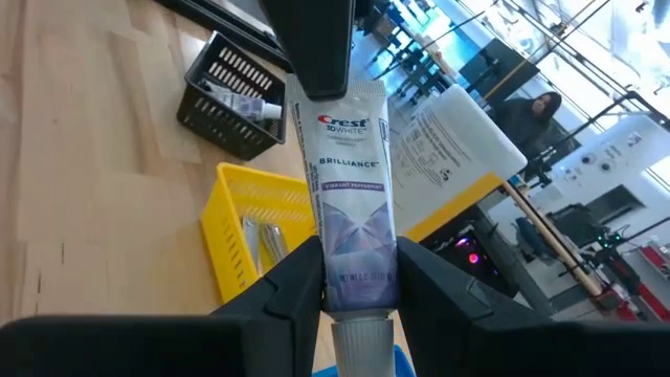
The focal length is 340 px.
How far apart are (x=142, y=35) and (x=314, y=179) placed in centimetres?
41.4

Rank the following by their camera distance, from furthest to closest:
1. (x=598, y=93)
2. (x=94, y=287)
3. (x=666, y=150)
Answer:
(x=598, y=93) → (x=666, y=150) → (x=94, y=287)

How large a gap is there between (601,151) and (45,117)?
3.752m

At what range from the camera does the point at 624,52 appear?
3012 millimetres

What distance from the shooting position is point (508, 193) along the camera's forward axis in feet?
8.932

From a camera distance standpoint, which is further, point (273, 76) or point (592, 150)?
point (592, 150)

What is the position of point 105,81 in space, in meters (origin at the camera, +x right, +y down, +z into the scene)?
(-0.210, -0.101, 0.312)

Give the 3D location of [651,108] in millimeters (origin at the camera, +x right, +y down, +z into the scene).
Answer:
(2703, -696, 2850)

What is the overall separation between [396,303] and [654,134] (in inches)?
151.96

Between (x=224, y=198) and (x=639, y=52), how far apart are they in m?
4.086

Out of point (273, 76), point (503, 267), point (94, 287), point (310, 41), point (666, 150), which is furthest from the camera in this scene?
point (666, 150)

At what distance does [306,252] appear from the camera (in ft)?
0.293

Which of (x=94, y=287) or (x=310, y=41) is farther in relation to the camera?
(x=94, y=287)

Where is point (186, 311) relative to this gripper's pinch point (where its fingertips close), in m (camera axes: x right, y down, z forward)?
(-0.109, 0.063, 0.119)

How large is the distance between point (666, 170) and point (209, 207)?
3820 mm

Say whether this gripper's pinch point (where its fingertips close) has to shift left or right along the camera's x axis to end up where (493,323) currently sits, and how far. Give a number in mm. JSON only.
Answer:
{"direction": "right", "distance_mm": 17}

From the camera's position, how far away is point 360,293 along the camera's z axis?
0.088m

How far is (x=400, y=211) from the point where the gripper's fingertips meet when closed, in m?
0.238

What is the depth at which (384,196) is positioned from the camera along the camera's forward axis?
101mm

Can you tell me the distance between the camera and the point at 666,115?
283.4 centimetres

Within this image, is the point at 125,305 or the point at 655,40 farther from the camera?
the point at 655,40

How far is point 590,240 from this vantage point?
109.51 inches

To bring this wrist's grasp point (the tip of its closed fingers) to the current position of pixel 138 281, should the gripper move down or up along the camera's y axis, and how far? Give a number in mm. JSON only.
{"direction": "down", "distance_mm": 40}

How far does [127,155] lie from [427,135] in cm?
26.3

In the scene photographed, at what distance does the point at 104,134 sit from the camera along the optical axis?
27.3 centimetres

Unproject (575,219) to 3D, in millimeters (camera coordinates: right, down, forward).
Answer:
(2055, 243, 2847)

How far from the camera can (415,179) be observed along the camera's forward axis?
1.072ft
